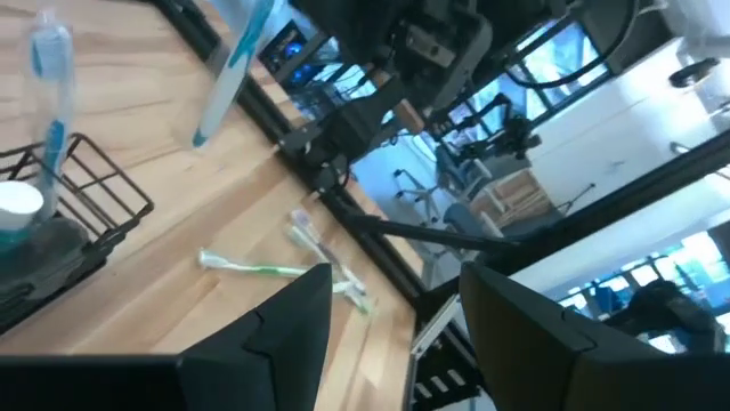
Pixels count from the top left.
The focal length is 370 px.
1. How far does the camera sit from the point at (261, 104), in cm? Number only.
67.7
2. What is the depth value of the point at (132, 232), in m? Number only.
0.363
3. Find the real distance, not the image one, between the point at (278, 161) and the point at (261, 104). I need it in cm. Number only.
12.2
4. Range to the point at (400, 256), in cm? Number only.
77.1
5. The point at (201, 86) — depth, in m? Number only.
0.586
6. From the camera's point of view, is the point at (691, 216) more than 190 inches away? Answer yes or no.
no
